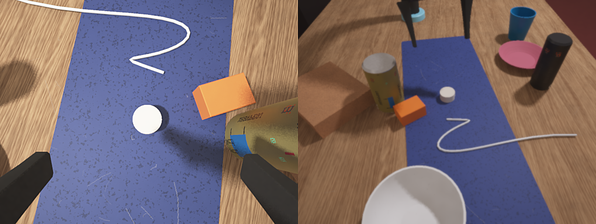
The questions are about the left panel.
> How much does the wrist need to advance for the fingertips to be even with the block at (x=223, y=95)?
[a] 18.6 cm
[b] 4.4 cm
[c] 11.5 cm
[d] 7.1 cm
c
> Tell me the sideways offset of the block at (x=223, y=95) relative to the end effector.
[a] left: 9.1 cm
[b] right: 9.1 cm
b
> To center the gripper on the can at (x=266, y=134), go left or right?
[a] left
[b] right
b
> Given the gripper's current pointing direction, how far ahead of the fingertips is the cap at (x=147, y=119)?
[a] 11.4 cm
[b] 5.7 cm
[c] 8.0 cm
a
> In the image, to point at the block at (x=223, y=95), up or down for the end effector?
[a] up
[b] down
a
